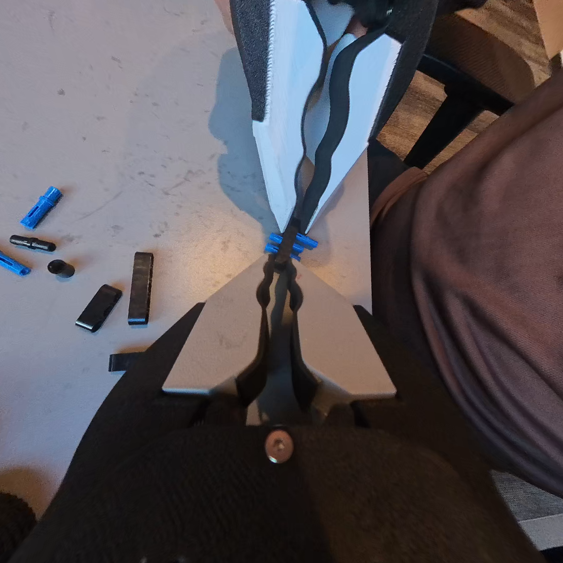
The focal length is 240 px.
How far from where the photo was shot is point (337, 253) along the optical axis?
0.170 meters

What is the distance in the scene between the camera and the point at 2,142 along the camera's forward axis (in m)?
0.126

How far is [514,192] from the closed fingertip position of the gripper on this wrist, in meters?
0.190

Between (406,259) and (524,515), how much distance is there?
1357 millimetres

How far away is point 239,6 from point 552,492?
14.46 inches

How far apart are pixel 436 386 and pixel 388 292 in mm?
193

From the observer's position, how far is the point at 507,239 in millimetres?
175

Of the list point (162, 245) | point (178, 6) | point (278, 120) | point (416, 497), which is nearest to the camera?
point (416, 497)

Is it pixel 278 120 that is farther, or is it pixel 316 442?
pixel 278 120

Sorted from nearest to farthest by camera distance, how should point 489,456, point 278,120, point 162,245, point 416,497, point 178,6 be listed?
point 416,497, point 278,120, point 162,245, point 178,6, point 489,456

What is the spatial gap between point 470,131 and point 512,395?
192.1 centimetres

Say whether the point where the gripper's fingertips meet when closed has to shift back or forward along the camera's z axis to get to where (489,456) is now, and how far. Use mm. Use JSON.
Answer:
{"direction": "forward", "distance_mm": 61}

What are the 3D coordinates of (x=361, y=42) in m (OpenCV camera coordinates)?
(0.037, -0.110, 0.108)

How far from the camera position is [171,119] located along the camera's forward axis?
157mm

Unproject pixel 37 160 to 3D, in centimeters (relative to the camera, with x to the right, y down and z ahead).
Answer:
(-13.3, -6.6, 12.8)

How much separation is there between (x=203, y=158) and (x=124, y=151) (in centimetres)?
4.5

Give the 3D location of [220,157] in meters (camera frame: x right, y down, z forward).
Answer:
(-0.041, -0.085, 0.162)

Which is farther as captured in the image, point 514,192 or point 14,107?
point 514,192

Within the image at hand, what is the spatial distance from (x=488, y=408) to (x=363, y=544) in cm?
21.8

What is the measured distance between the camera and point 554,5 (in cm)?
211.4

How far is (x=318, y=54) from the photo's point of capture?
10.2 cm

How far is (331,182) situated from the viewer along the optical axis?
0.137 metres

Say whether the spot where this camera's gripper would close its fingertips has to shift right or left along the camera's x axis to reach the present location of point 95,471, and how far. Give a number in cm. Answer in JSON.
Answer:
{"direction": "left", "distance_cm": 3.8}

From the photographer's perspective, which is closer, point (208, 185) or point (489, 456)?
point (208, 185)

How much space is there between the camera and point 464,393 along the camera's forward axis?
19.5cm

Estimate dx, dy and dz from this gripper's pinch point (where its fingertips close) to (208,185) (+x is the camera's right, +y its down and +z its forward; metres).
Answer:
(-0.047, -0.048, 0.002)

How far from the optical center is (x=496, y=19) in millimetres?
1931
